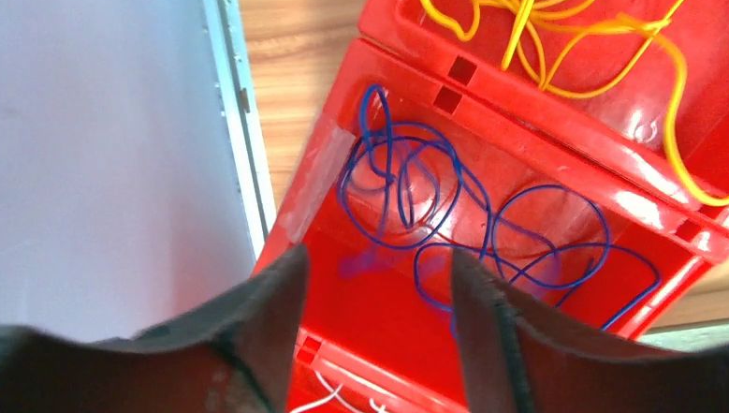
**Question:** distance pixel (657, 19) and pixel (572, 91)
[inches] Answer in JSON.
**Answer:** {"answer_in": 1.7}

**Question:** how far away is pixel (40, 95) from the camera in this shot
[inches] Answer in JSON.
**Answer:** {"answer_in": 6.0}

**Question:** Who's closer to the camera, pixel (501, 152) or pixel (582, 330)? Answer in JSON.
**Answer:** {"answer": "pixel (582, 330)"}

